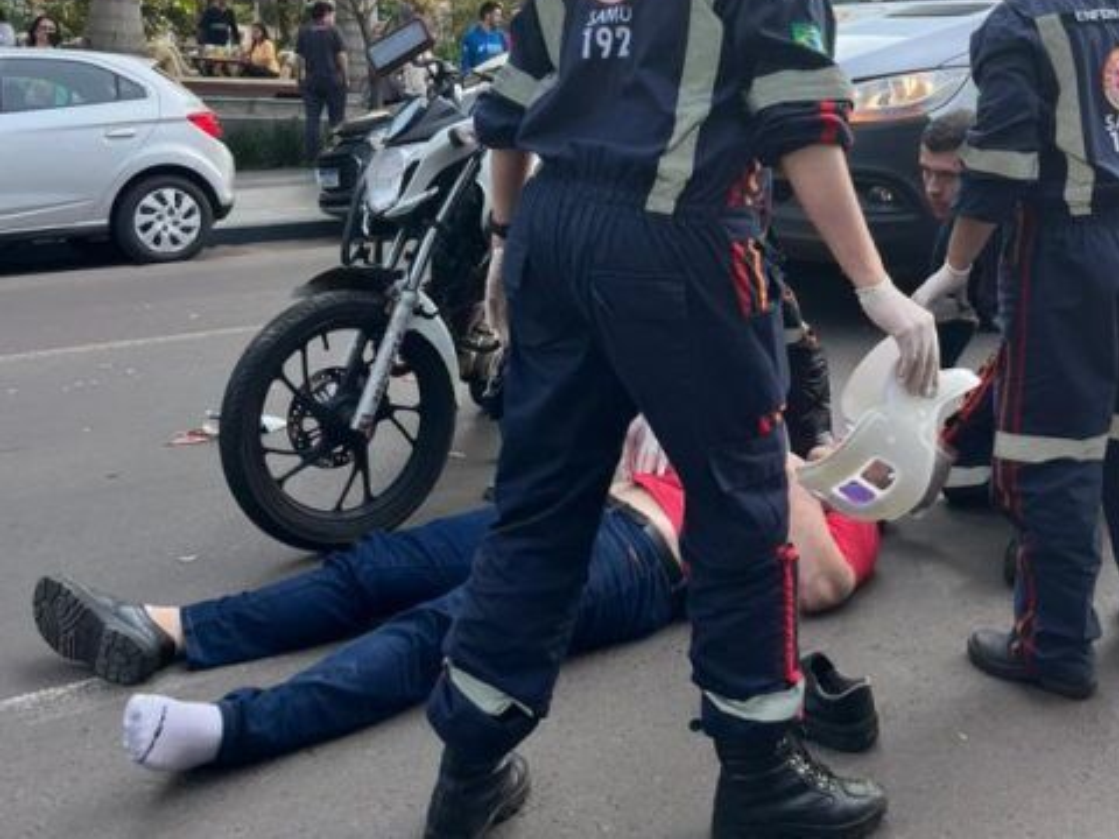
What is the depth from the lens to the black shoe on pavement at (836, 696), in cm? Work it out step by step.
Edge pixels: (826, 653), (826, 749)
True size across the line of sight: about 19.3 cm
Apparent size = 749 - 653 = 96 px
Focal length: about 1540 px
Depth = focal length * true size / apparent size = 1540 * 19.3 / 96 = 309.6 cm
